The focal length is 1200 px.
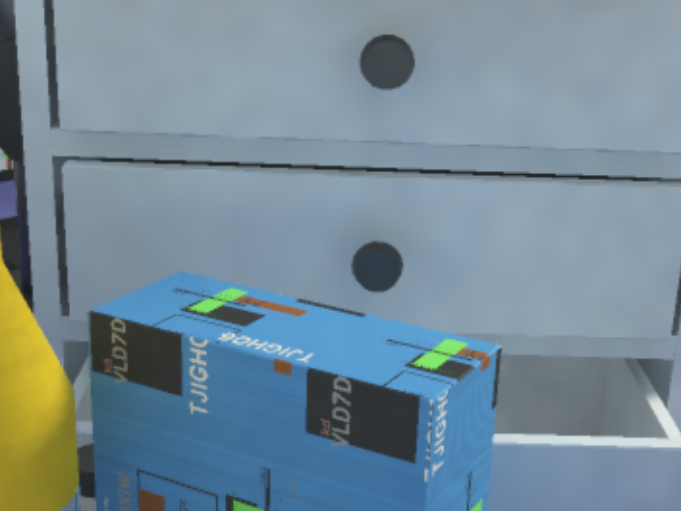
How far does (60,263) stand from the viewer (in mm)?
685

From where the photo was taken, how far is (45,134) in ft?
2.15

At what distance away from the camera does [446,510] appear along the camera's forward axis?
429 mm

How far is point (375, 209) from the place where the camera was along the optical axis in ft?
2.15

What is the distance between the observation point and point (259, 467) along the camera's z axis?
443 millimetres

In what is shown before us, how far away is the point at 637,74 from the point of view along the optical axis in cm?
63.4

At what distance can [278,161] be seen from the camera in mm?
660

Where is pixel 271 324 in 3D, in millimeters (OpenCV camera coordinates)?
(-27, 27, 459)

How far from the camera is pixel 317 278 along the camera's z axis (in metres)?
0.67

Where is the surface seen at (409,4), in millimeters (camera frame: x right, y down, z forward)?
(36, -128, 623)

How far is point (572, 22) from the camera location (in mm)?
626
